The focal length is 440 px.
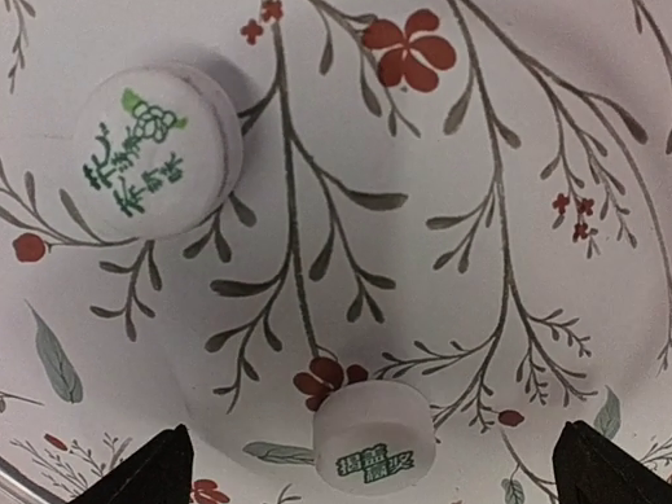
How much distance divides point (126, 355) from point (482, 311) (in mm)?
83

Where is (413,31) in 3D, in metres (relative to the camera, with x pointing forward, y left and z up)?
(0.068, -0.013, 0.037)

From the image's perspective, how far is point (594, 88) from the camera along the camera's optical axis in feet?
0.231

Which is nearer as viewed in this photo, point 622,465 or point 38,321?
point 622,465

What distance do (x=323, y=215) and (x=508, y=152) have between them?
0.037 m

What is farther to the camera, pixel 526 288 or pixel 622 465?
pixel 526 288

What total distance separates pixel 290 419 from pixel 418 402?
0.031 m

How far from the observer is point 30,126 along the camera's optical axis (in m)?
0.074

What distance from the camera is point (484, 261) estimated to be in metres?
0.085

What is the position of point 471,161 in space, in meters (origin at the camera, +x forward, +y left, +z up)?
(0.077, -0.025, 0.017)

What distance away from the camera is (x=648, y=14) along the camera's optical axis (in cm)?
6.3

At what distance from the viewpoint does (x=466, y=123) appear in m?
0.074

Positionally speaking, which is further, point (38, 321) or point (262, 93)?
point (38, 321)

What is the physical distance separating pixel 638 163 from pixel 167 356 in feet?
0.370

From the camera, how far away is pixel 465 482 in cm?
11.5

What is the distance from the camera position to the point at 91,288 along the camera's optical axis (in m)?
0.089

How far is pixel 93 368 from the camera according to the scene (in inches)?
3.87

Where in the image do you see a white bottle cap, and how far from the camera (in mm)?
(372, 454), 91 mm
